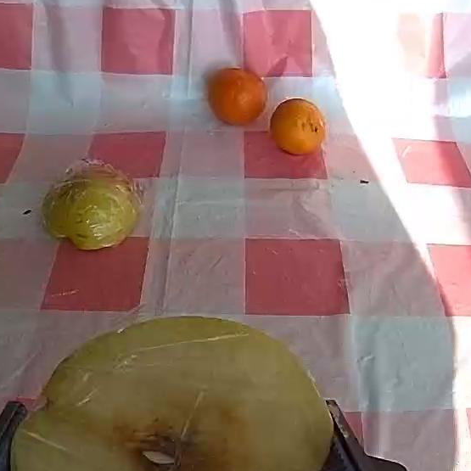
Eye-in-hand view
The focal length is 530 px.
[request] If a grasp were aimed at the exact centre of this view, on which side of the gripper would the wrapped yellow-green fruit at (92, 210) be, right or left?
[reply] left
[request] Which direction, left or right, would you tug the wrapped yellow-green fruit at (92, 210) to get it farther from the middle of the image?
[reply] left
